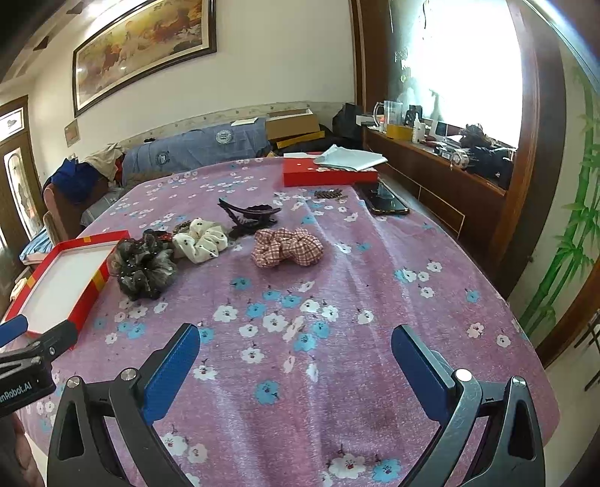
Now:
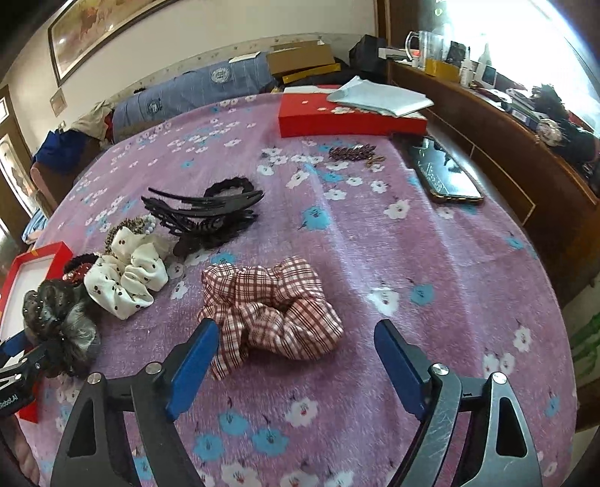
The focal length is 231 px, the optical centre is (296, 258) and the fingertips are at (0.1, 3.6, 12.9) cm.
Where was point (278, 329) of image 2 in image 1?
[296, 244]
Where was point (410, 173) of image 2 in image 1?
[361, 201]
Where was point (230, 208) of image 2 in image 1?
[264, 212]
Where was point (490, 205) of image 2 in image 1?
[413, 213]
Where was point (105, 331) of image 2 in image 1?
[179, 271]
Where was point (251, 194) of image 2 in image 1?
[274, 209]
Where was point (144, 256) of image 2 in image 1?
[216, 230]
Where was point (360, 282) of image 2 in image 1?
[331, 240]
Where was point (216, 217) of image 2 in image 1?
[257, 216]
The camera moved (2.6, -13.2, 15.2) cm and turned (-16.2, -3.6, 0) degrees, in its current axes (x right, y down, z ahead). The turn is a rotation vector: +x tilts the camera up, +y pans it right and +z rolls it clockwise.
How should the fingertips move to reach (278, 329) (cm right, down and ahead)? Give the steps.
Match in image 1: (296, 244)
Lens distortion: small
Without the rotation = (296, 244) rotated by (16.2, 3.6, 0) degrees = (311, 175)
Parallax in y = 175 - 329 = -154 px
Pixels from centre = 175 - 258 = -83 px
Depth = (focal length × move down - pixels from centre × move ahead) / parallax = (231 × (-13.2) - (-83) × 15.2) / (-154) = (-3049.2 - (-1261.6)) / (-154) = -1787.6 / (-154) = 11.6 cm
Right of the camera = (x - centre x) × depth / focal length = (278 - 296) × 11.6 / 231 = -0.9 cm
Down from the camera = (y - centre y) × depth / focal length = (329 - 258) × 11.6 / 231 = 3.6 cm
From the fingertips = (right, down, depth) - fingertips = (-0.9, 3.6, 11.6) - (0.1, 3.6, 12.9) = (-1.0, 0.0, -1.3) cm
Would closing now pinch that exact spot? yes
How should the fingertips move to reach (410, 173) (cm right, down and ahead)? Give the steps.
Match in image 1: (361, 201)
Lens distortion: too large to triangulate
Depth ≈ 21.9 cm
Right of the camera ≈ 12.6 cm
Down from the camera ≈ -9.4 cm
From the fingertips = (right, down, depth) - fingertips = (12.6, -9.4, 21.9) - (0.1, 3.6, 12.9) = (12.5, -13.0, 9.0) cm
Would closing now pinch that exact spot? no
